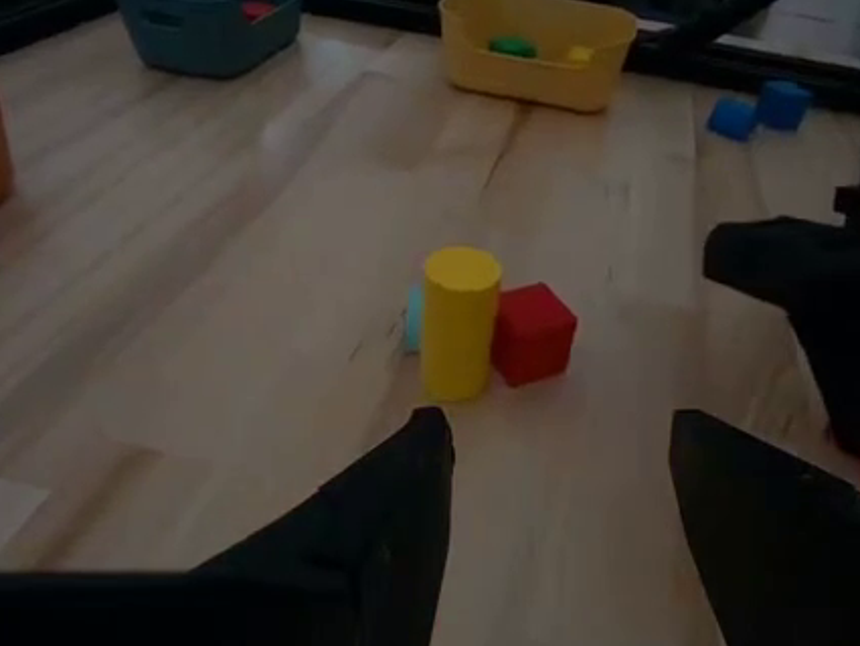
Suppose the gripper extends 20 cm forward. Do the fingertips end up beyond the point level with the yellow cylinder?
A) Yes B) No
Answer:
A
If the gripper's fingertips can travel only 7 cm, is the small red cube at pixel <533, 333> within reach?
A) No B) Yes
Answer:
A
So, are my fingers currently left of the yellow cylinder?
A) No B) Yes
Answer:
A
